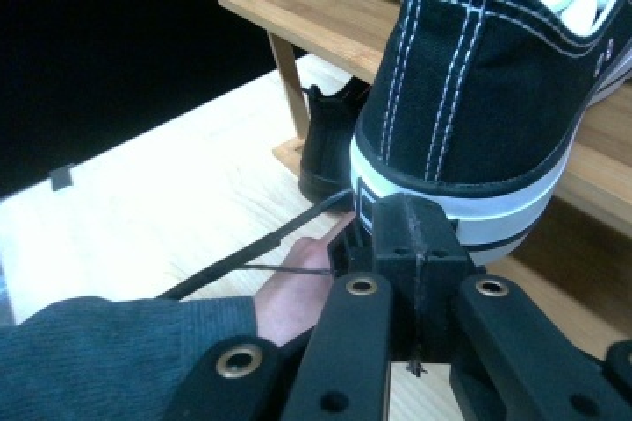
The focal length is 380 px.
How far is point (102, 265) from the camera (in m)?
0.388
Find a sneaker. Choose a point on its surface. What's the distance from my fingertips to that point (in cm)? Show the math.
Where the fingertips would meet: pixel (396, 232), depth: about 11.2 cm
Sneaker: pixel (497, 67), depth: about 11.8 cm
Forward = object depth - fingertip depth = 11.8 - 11.2 = 0.6 cm
Right of the fingertips: about 3.2 cm
Down from the fingertips: about -5.1 cm
Distance = sqrt(forward^2 + right^2 + down^2) = sqrt(0.6^2 + 3.2^2 + (-5.1)^2) = 6.1 cm
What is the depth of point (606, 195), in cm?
15.3
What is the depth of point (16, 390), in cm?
19.8
